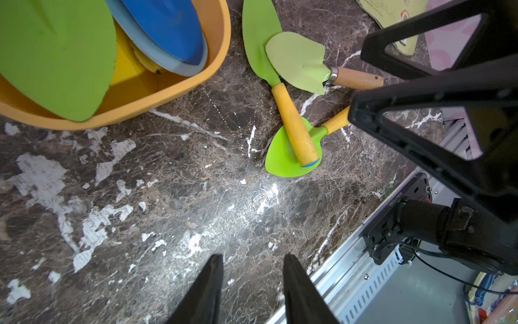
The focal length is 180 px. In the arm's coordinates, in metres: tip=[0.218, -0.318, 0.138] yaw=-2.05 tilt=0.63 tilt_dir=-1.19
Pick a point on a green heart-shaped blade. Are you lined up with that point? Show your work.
Green heart-shaped blade: at (295, 54)
Going straight down, the gripper lands at: (207, 208)
Offset right in the image ≈ 0.114 m
Offset up in the image ≈ 0.182 m
Image right, in the arm's axes = (cos(yaw), sin(yaw)) = (cos(-2.05), sin(-2.05)) = (-0.461, -0.887)
Image up, in the arm's axes = (-sin(yaw), cos(yaw)) = (0.887, -0.461)
Move = offset right · image right + offset up · image up = 0.114 · (-0.461, -0.887) + 0.182 · (0.887, -0.461) = (0.109, -0.185) m
Target = tip + move = (0.218, -0.318) + (0.109, -0.185) = (0.327, -0.503) m
Length of the move = √(0.109² + (-0.185)²) = 0.215 m
Lined up (within 0.02 m)? 0.215 ≥ 0.02, so no
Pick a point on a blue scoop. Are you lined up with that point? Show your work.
Blue scoop: at (168, 19)
Going straight down, the gripper lands at: (207, 208)
Offset right in the image ≈ -0.039 m
Offset up in the image ≈ 0.161 m
Image right, in the arm's axes = (cos(yaw), sin(yaw)) = (cos(-2.05), sin(-2.05)) = (-0.461, -0.887)
Image up, in the arm's axes = (-sin(yaw), cos(yaw)) = (0.887, -0.461)
Move = offset right · image right + offset up · image up = -0.039 · (-0.461, -0.887) + 0.161 · (0.887, -0.461) = (0.161, -0.040) m
Target = tip + move = (0.218, -0.318) + (0.161, -0.040) = (0.379, -0.358) m
Length of the move = √(0.161² + (-0.040)²) = 0.166 m
Lined up (within 0.02 m)? 0.166 ≥ 0.02, so no
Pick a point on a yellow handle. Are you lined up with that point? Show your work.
Yellow handle: at (299, 137)
Going straight down, the gripper lands at: (207, 208)
Offset right in the image ≈ 0.103 m
Offset up in the image ≈ 0.076 m
Image right, in the arm's axes = (cos(yaw), sin(yaw)) = (cos(-2.05), sin(-2.05)) = (-0.461, -0.887)
Image up, in the arm's axes = (-sin(yaw), cos(yaw)) = (0.887, -0.461)
Move = offset right · image right + offset up · image up = 0.103 · (-0.461, -0.887) + 0.076 · (0.887, -0.461) = (0.020, -0.126) m
Target = tip + move = (0.218, -0.318) + (0.020, -0.126) = (0.238, -0.444) m
Length of the move = √(0.020² + (-0.126)²) = 0.128 m
Lined up (within 0.02 m)? 0.128 ≥ 0.02, so no
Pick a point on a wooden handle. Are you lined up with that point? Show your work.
Wooden handle: at (353, 79)
Going straight down, the gripper lands at: (207, 208)
Offset right in the image ≈ 0.202 m
Offset up in the image ≈ 0.159 m
Image right, in the arm's axes = (cos(yaw), sin(yaw)) = (cos(-2.05), sin(-2.05)) = (-0.461, -0.887)
Image up, in the arm's axes = (-sin(yaw), cos(yaw)) = (0.887, -0.461)
Move = offset right · image right + offset up · image up = 0.202 · (-0.461, -0.887) + 0.159 · (0.887, -0.461) = (0.048, -0.252) m
Target = tip + move = (0.218, -0.318) + (0.048, -0.252) = (0.266, -0.570) m
Length of the move = √(0.048² + (-0.252)²) = 0.257 m
Lined up (within 0.02 m)? 0.257 ≥ 0.02, so no
